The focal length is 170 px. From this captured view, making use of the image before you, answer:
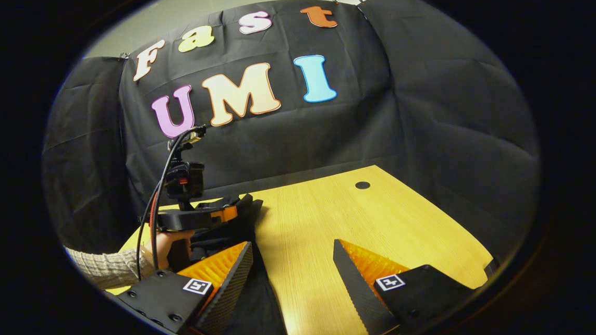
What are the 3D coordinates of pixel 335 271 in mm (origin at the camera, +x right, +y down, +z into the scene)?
(70, 208, 248)

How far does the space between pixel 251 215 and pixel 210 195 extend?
544 millimetres

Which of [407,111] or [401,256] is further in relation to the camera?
[407,111]

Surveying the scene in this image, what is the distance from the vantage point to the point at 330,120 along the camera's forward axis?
0.831m

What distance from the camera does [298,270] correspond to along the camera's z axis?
0.870ft

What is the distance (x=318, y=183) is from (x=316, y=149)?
0.951 ft

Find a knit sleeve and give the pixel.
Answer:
(103, 267)

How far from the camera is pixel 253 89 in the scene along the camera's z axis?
74.4 cm

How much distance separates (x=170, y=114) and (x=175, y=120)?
0.060m

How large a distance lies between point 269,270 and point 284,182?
64.6 cm

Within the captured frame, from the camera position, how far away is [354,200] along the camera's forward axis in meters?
0.477

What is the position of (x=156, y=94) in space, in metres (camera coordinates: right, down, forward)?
(-0.810, -0.519, 0.658)

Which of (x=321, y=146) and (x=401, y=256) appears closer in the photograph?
(x=401, y=256)

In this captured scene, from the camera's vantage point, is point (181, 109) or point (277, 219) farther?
point (181, 109)

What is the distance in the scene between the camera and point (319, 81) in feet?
2.512

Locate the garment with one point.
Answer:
(249, 290)

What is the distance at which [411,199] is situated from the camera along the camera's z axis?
1.380 feet

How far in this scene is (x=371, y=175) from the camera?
2.021 feet

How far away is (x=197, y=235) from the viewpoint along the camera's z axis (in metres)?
0.351
